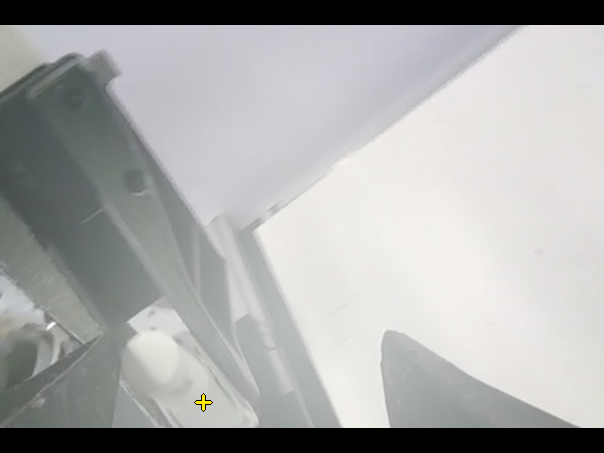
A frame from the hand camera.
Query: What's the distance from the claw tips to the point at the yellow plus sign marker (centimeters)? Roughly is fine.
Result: 3
